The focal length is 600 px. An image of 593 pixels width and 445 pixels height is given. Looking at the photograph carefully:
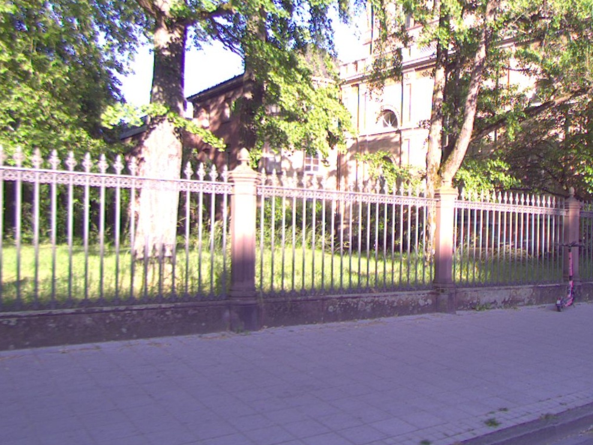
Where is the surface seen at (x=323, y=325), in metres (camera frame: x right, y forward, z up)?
(0.38, 8.21, -1.36)

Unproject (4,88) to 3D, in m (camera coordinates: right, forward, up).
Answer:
(-10.37, 23.19, 4.61)

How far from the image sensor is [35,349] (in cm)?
656

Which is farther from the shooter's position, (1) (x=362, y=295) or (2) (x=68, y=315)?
(1) (x=362, y=295)

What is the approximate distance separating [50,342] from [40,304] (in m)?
0.41

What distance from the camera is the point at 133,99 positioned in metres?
9.99

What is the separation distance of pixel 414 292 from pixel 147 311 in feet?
13.8

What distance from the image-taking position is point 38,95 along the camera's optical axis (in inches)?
952

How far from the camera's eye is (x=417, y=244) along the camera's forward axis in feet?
31.3

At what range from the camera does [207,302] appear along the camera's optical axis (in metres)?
7.68

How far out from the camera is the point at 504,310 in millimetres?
9826

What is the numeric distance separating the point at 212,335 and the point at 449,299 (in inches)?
167

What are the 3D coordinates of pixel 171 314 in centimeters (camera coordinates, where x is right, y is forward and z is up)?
(-149, 747, -109)

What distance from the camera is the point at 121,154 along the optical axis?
7.22m

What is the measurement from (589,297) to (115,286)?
9.05 m

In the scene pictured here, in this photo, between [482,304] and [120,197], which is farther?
[482,304]

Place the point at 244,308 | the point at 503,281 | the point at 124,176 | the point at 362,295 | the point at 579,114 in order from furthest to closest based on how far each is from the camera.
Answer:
the point at 579,114
the point at 503,281
the point at 362,295
the point at 244,308
the point at 124,176

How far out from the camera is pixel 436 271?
32.2ft

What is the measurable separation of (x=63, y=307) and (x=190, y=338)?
1.39 m

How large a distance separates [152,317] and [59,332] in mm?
993

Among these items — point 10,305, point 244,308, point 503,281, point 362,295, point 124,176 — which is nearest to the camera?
point 10,305

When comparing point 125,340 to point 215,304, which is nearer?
point 125,340

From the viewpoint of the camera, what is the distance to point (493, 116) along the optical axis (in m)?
15.6
